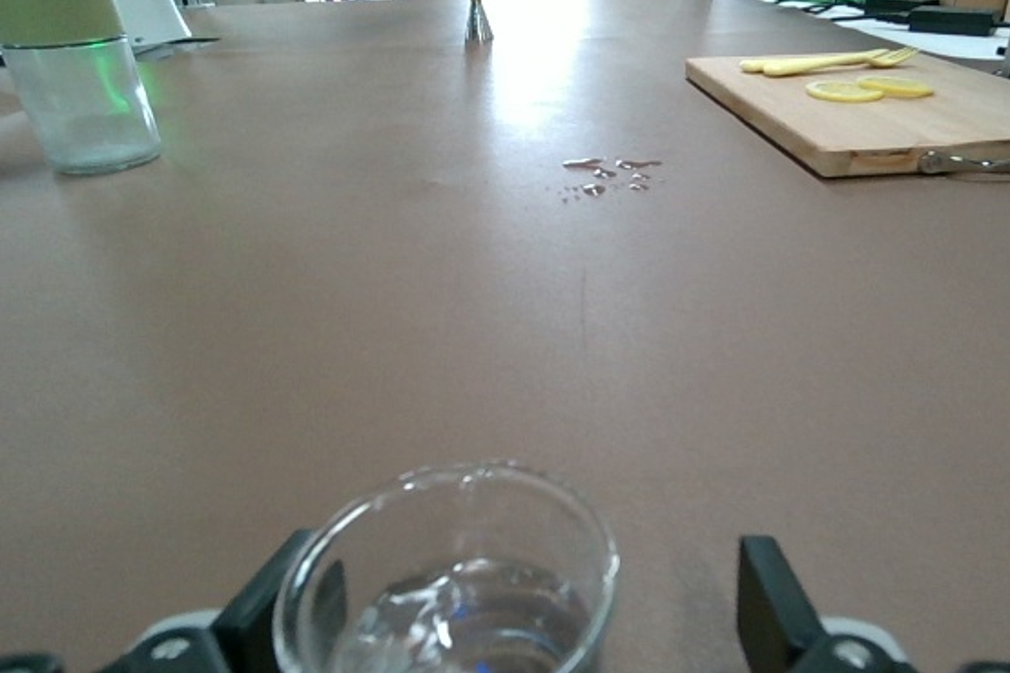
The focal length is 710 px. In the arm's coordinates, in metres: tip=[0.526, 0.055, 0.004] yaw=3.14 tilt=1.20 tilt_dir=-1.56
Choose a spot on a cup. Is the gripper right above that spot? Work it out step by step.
Cup: at (447, 600)
Where the gripper would land: (542, 558)
Offset right in the picture: about -0.021 m
Offset up in the picture: about -0.011 m
Picture right, in the arm's axes = (cos(yaw), sin(yaw)) = (cos(3.14), sin(3.14)) = (-1.000, 0.002)
Picture up, in the arm's axes = (-sin(yaw), cos(yaw)) = (-0.002, -1.000)
Move = offset right * picture right + offset up * picture up = -0.021 * (-1.000, 0.002) + (-0.011) * (-0.002, -1.000) = (0.021, 0.011) m
Target = tip + move = (0.526, 0.055) + (0.021, 0.011) = (0.547, 0.066) m
Distance to move = sqrt(0.021^2 + 0.011^2) = 0.024 m
Lined up (within 0.02 m)? 0.024 >= 0.02, so no
